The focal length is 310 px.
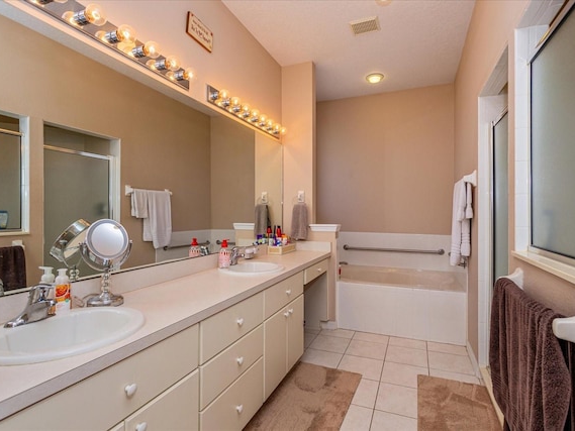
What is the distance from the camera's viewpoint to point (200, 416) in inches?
48.1

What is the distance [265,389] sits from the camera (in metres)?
1.72

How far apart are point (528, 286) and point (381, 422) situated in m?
1.11

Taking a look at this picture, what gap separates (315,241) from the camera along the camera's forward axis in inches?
119

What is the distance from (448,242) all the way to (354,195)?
121cm

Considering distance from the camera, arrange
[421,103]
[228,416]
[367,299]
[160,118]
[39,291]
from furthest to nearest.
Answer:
[421,103] → [367,299] → [160,118] → [228,416] → [39,291]

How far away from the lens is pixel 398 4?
2159 mm

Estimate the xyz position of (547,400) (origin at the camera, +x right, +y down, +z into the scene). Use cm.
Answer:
(67, 48, 77)

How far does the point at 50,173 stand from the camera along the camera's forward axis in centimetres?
123

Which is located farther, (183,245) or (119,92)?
(183,245)

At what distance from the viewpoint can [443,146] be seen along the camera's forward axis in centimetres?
346

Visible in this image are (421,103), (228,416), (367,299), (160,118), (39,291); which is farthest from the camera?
(421,103)

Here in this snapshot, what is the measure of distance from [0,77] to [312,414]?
2.10m

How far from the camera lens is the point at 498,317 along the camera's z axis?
1.24 metres

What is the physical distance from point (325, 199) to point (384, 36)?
1.98 metres

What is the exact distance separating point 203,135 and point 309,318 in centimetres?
204

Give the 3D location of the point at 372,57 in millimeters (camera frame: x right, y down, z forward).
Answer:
(801, -1492, 2864)

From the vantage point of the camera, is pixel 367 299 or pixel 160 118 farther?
pixel 367 299

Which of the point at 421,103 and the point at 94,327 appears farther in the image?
the point at 421,103

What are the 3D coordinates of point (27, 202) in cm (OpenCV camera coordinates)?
(-96, -5, 116)

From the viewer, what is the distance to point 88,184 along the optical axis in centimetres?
137

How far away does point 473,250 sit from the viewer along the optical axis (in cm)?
230

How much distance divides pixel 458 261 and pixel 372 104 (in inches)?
86.0
